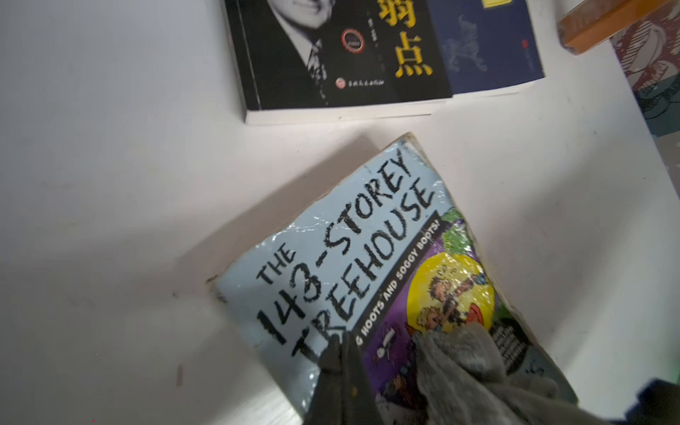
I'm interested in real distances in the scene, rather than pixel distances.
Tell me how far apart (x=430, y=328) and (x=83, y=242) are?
0.16m

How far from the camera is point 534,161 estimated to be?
0.817ft

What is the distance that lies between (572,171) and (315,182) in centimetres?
31.8

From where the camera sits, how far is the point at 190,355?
104 millimetres

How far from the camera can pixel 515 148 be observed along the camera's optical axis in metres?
0.24

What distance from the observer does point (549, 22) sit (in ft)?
1.08

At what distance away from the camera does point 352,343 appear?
0.281 feet

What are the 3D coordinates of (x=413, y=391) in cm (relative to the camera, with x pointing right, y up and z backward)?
(3.7, -8.4, -11.7)

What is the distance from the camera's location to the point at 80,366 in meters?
0.09

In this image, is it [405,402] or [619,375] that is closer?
[405,402]

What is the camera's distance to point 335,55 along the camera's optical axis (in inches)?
5.68

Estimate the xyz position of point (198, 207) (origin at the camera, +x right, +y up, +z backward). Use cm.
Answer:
(-6.8, 0.1, -11.5)

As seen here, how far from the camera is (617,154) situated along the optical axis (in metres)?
0.34

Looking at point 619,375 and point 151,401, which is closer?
point 151,401

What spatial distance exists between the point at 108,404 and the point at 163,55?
0.481ft

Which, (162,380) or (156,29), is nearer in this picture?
(162,380)

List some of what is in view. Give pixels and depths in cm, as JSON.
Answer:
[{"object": "grey cloth", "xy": [463, 360], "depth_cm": 11.8}]

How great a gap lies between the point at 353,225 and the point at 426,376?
0.08 m
